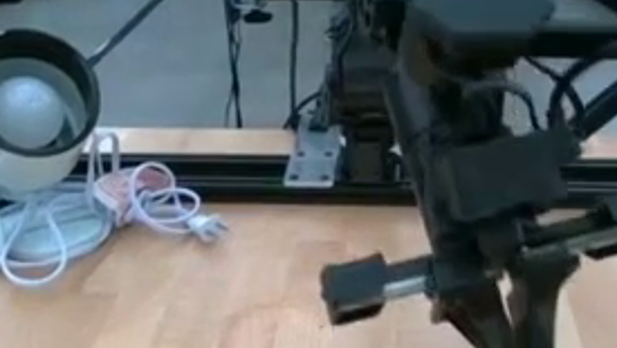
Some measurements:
[INFO] camera-to-spot at <461, 203> distance: 318 millimeters.
[INFO] the spot at <146, 72> to the spot at <106, 142> depth separation: 2728 millimeters.
[INFO] range the spot at <232, 142> to the spot at <88, 21>: 3733 millimeters.
[INFO] est. distance the spot at <611, 185> to the spot at <106, 142>: 545 millimeters.
[INFO] distance camera to the spot at <232, 142>: 864 millimeters.
[INFO] the spot at <3, 115> / the spot at <461, 203> distance: 428 millimeters.
